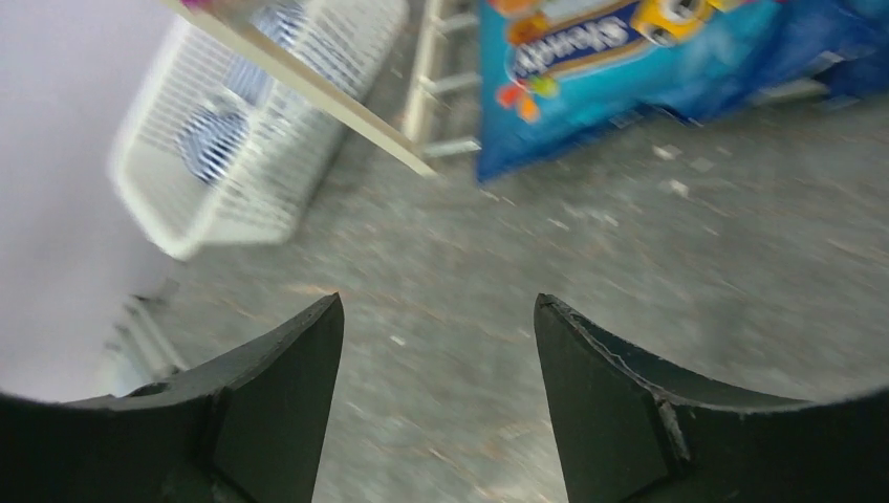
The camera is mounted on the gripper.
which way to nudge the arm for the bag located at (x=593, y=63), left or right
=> right
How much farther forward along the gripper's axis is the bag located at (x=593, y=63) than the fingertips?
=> 16 centimetres
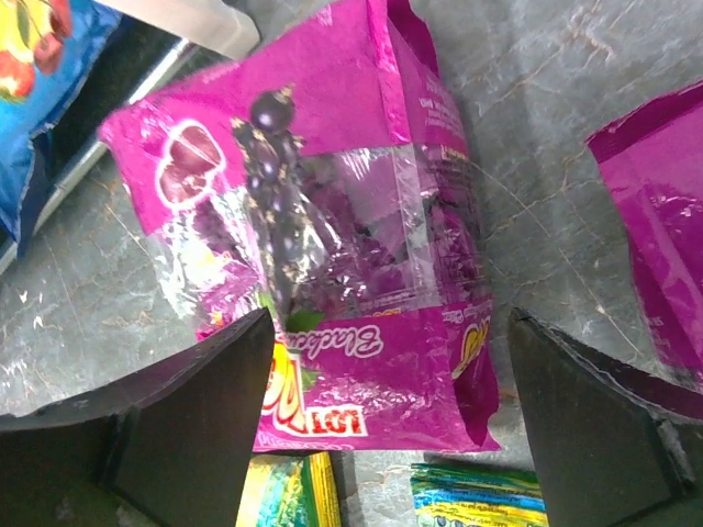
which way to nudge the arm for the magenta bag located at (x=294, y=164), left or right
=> left
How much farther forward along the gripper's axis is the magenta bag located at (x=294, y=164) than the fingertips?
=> 4 centimetres
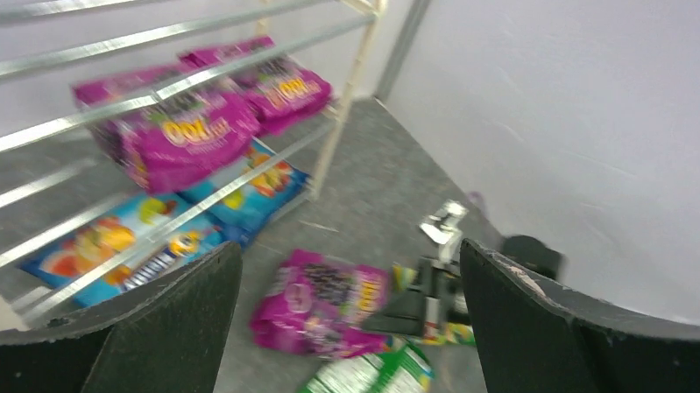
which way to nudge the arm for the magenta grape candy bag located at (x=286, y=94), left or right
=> left
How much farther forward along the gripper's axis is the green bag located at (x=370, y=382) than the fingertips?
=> 5 centimetres
